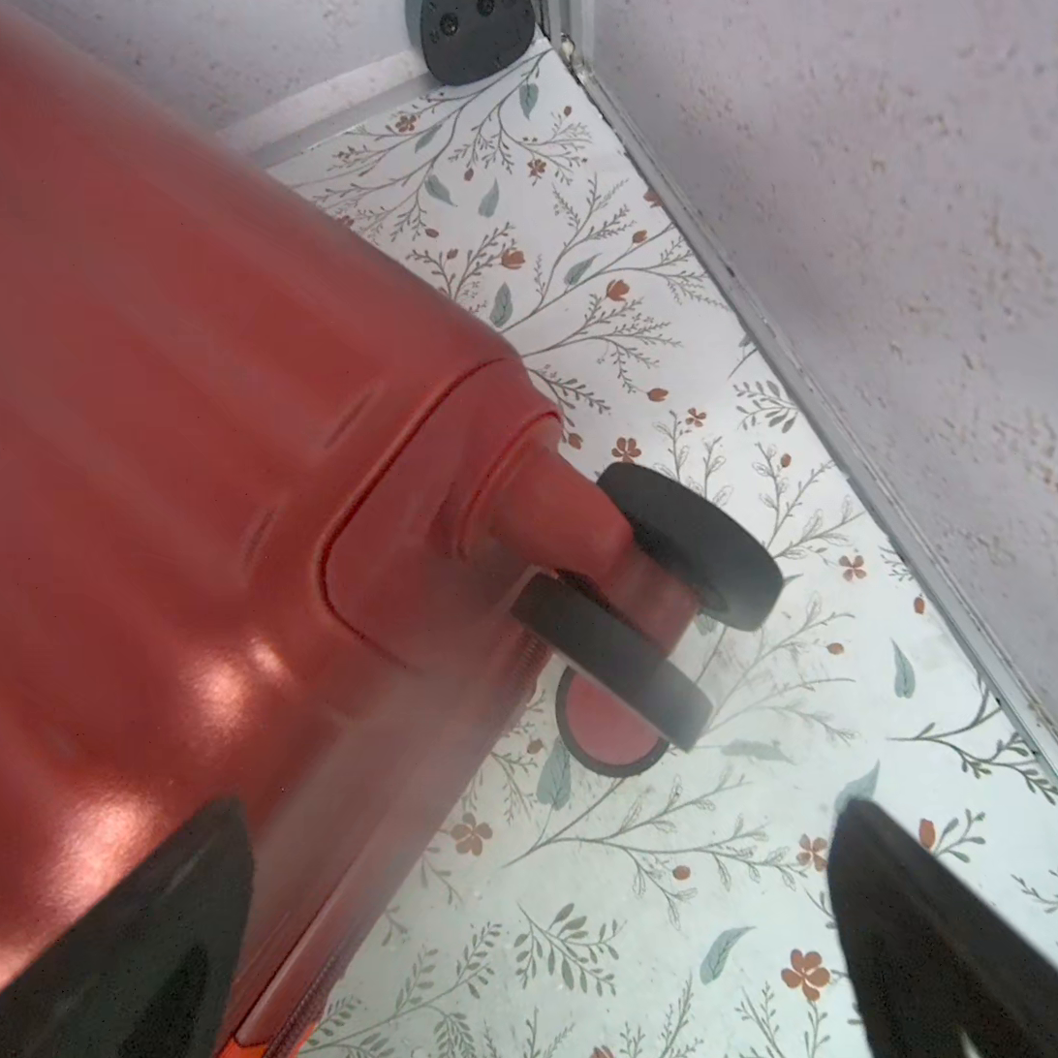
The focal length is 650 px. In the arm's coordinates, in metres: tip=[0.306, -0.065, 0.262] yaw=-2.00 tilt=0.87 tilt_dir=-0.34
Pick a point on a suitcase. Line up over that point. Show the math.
Suitcase: pixel (119, 649)
Spot straight below the gripper: (595, 790)
Offset right in the image ≈ -0.093 m
Offset up in the image ≈ 0.030 m
Image right, in the arm's axes = (cos(yaw), sin(yaw)) = (cos(-2.00), sin(-2.00)) = (-0.416, -0.909)
Image up, in the arm's axes = (-sin(yaw), cos(yaw)) = (0.909, -0.416)
Move = offset right × image right + offset up × image up = -0.093 × (-0.416, -0.909) + 0.030 × (0.909, -0.416) = (0.066, 0.072) m
Goal = tip + move = (0.306, -0.065) + (0.066, 0.072) = (0.372, 0.007) m
Length of the move = √(0.066² + 0.072²) = 0.098 m
Already lined up (within 0.02 m)? 0.098 ≥ 0.02, so no
